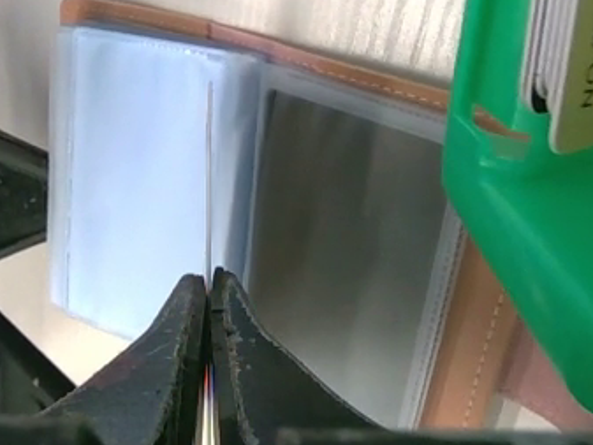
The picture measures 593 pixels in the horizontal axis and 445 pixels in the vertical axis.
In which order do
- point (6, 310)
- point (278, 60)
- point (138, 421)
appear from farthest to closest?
point (6, 310)
point (278, 60)
point (138, 421)

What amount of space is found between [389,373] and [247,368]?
8.6 cm

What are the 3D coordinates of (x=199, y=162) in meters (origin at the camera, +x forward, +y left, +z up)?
(0.189, 0.027, 0.017)

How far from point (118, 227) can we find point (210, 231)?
34mm

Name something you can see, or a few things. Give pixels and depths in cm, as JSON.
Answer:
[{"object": "green tray", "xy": [544, 241], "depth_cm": 7.7}]

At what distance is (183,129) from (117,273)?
0.055 m

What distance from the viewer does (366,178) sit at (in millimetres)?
162

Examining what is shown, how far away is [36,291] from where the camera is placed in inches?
11.60

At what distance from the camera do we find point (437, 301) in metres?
0.159

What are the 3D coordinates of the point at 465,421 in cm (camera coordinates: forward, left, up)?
(16.3, -3.8, -4.5)

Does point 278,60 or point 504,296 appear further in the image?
point 278,60

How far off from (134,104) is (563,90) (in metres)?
0.138

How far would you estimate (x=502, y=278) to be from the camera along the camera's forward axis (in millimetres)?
86

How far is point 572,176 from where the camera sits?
0.093m

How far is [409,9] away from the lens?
15.2cm

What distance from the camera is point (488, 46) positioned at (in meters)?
0.109

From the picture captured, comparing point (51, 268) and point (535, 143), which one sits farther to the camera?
point (51, 268)

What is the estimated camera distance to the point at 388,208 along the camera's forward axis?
0.526ft
